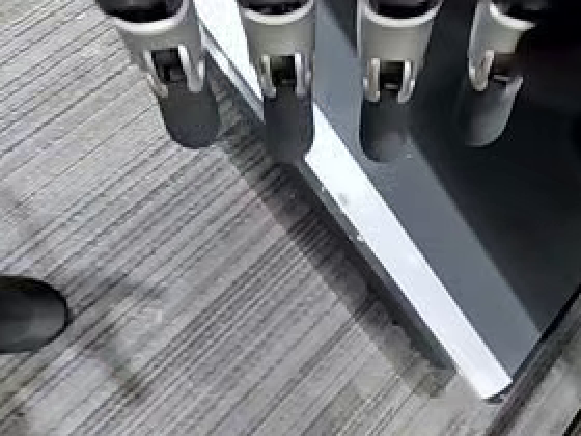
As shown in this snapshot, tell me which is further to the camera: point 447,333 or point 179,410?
point 179,410

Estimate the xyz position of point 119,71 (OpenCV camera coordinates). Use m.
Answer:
(-0.158, -0.134, 0.665)

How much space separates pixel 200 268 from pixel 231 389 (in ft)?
0.42

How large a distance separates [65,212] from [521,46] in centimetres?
60.9

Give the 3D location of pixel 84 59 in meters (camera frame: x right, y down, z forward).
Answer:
(-0.186, -0.142, 0.655)

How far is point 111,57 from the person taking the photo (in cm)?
66.4

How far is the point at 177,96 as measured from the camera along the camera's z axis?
0.16m

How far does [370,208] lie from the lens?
0.57 meters

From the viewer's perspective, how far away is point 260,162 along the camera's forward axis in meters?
0.71

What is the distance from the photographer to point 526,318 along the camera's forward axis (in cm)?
62.8

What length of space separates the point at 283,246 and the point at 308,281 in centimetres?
4.8

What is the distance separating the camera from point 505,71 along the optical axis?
129mm

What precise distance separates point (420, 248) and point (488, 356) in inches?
5.13

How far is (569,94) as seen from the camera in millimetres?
62

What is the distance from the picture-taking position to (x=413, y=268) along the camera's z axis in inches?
22.90

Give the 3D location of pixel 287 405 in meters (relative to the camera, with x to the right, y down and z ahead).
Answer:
(-0.004, 0.203, 0.688)

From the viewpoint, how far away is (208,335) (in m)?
0.67

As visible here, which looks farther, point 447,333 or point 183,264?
point 183,264

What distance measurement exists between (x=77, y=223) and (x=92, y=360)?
12.7cm

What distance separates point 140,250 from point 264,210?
13.3 centimetres
